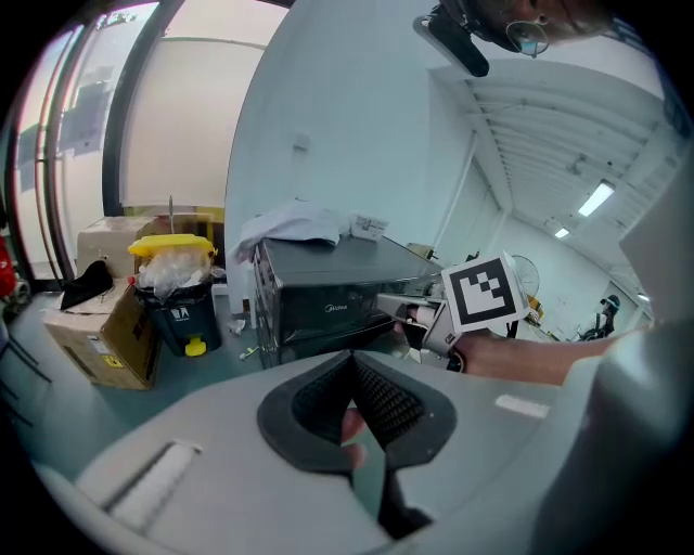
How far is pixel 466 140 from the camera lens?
1.392 m

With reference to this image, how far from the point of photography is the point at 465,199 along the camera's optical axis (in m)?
2.233

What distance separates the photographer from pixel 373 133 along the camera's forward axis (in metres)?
0.903

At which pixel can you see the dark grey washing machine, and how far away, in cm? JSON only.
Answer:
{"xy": [324, 299], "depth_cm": 27.5}

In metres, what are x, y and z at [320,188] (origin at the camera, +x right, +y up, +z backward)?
(-0.178, 0.553, -0.953)

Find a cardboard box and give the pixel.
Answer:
(102, 336)

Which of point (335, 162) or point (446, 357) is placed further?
point (335, 162)

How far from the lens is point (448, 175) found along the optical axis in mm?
1515

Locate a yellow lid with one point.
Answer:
(174, 244)

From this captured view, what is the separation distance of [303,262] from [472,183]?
318.2 cm

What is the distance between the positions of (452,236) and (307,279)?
10.025ft

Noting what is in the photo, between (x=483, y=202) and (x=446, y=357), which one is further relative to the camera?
(x=483, y=202)

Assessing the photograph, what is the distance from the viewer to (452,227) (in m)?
2.381

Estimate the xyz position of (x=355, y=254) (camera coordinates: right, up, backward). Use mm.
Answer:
(17, 59, -441)

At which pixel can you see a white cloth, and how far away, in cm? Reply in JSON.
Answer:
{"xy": [292, 226], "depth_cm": 37.7}

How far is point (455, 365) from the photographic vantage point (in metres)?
0.152

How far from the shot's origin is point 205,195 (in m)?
0.859

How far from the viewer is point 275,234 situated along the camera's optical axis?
36.5 cm

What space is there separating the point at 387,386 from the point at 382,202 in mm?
1370

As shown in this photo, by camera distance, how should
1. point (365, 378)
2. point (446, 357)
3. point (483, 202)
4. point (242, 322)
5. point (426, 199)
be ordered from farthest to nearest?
point (483, 202)
point (426, 199)
point (242, 322)
point (446, 357)
point (365, 378)

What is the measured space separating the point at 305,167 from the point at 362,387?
106.2 centimetres
